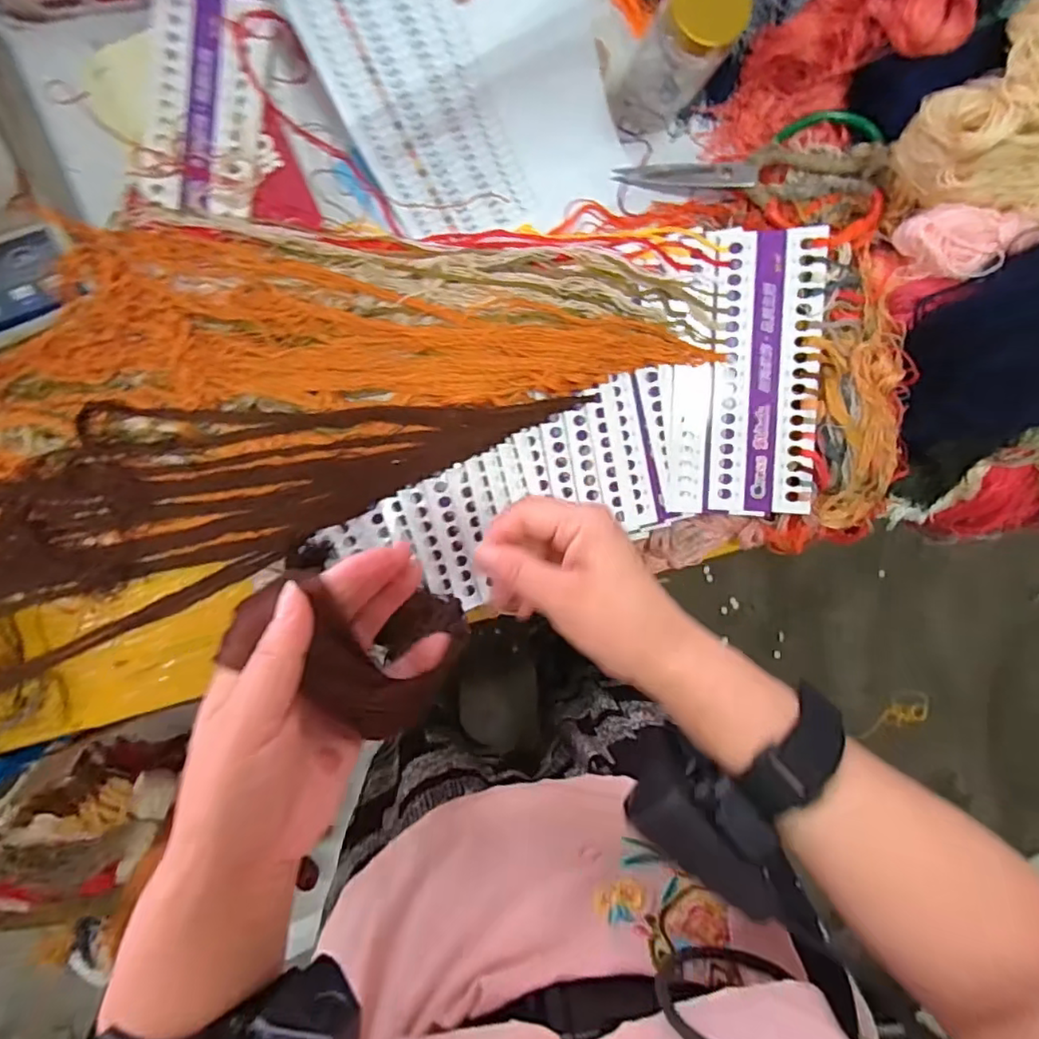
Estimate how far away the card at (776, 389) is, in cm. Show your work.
Opposite edges: (772, 230), (763, 516)
Physical span ≈ 24.8 cm
Span in pixels = √((772 - 763)² + (516 - 230)²) = 286 px
Focal length ≈ 600 px
Depth = focal length × physical span / span in pixels = 600 × 24.8 / 286 = 52.0 cm
